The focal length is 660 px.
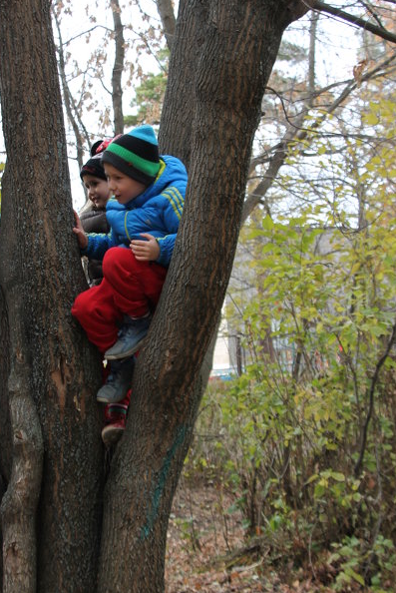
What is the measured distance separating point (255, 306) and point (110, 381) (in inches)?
95.3

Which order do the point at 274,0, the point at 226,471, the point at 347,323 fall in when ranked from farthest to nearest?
the point at 226,471
the point at 347,323
the point at 274,0

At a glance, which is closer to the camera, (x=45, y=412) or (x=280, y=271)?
(x=45, y=412)

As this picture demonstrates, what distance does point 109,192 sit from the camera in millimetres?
3676

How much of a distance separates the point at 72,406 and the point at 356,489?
2.41m

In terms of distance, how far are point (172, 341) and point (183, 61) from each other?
1.80 meters

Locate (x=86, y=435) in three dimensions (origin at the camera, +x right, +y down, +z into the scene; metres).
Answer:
(-0.50, 0.62, 2.95)

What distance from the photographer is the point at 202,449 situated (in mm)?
9004

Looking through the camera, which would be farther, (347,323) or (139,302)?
(347,323)

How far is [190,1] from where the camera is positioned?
3.70m

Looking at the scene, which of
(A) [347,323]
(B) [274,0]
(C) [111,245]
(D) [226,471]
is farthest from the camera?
(D) [226,471]

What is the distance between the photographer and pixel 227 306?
8463 millimetres

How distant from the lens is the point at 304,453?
5478 millimetres

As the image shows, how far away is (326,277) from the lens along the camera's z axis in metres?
4.96

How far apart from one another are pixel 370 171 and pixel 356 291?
858 millimetres

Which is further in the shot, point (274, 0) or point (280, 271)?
point (280, 271)

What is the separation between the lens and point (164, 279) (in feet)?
9.79

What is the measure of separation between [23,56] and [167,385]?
163 cm

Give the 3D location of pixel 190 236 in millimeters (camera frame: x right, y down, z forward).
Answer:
(-33, -244, 2655)

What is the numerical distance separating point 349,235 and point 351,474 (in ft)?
5.64

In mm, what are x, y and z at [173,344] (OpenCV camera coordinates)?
(-103, 200, 2721)

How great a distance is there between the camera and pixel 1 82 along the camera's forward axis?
2995mm

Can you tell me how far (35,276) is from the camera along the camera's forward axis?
291cm
